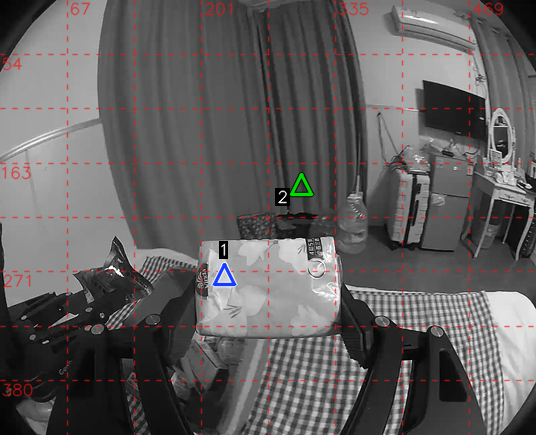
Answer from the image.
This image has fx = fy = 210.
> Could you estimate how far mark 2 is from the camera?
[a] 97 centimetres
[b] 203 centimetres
[b] 203 centimetres
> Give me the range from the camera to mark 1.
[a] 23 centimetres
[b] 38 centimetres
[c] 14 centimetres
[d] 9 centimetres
[d] 9 centimetres
